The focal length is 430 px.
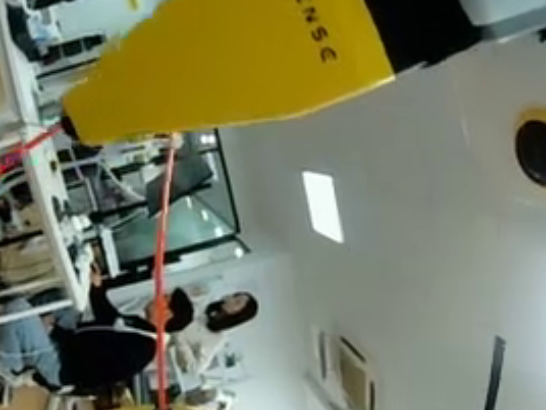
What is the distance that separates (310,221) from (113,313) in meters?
2.437

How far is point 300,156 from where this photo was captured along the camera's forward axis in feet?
13.082

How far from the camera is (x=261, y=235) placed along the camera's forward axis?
564.0cm

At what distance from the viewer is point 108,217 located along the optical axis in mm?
2092

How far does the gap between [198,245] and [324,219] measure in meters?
2.764

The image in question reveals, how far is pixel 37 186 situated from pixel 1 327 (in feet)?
2.959

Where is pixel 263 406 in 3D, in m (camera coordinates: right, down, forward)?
(-0.014, 2.499, 4.983)

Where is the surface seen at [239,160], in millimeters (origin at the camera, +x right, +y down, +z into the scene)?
(-442, -598, 5734)

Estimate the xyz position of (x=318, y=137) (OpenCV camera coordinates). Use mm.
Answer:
(395, -555, 3568)

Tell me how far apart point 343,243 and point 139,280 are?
3.097 metres

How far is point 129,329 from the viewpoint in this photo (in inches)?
79.07

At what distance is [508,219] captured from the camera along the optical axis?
1.793 meters

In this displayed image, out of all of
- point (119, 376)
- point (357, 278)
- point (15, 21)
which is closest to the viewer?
point (15, 21)

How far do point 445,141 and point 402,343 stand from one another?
1.544 meters

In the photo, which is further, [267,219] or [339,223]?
[267,219]

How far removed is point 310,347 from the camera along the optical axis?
15.837 ft

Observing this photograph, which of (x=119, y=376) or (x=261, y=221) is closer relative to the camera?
(x=119, y=376)

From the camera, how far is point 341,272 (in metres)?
3.756

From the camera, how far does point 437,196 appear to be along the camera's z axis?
90.43 inches

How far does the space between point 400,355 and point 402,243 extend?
2.953 feet

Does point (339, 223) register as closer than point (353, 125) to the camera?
No

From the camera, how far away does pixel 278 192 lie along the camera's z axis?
4774 mm

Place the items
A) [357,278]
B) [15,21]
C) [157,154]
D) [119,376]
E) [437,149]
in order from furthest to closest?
[357,278]
[157,154]
[437,149]
[119,376]
[15,21]
